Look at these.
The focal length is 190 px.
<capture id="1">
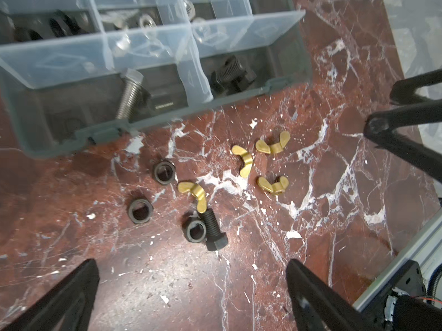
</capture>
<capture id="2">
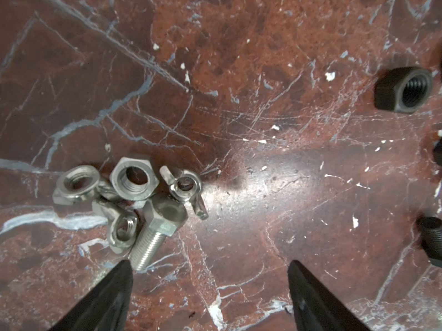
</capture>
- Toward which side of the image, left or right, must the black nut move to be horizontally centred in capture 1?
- right
